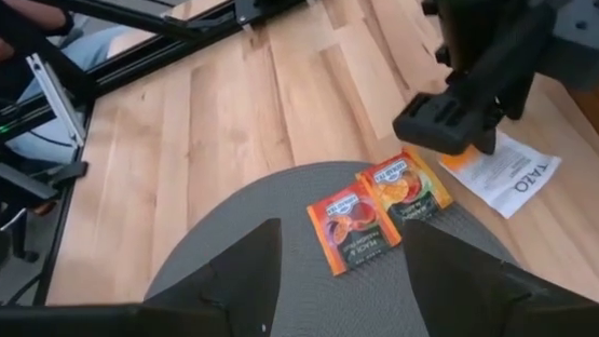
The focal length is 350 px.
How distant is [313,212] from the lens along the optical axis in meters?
0.340

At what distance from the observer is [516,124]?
0.313 metres

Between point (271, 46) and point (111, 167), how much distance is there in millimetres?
287

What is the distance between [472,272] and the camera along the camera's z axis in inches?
2.72

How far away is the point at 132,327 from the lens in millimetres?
35

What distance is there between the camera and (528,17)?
0.203 m

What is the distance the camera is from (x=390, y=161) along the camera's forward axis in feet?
1.088

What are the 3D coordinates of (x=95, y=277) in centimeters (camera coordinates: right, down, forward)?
(-23.5, 12.5, 40.9)

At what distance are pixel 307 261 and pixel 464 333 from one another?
10.02 inches

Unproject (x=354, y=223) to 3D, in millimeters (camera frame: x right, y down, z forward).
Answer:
(50, 49, 316)

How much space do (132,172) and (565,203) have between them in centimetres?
49.0

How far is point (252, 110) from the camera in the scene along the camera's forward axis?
460mm

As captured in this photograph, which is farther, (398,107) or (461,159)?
(398,107)

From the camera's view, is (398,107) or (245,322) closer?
(245,322)

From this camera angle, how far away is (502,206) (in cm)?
27.9

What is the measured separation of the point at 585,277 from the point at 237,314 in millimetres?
280

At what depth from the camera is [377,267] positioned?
0.293m

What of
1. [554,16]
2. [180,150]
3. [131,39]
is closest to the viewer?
[554,16]

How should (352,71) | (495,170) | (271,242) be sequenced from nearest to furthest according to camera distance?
(271,242)
(495,170)
(352,71)

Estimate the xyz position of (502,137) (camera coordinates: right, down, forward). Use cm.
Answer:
(18.5, -2.8, 31.0)

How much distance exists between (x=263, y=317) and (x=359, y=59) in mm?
402

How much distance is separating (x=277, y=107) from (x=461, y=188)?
0.791 ft

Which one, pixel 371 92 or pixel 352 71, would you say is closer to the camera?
pixel 371 92
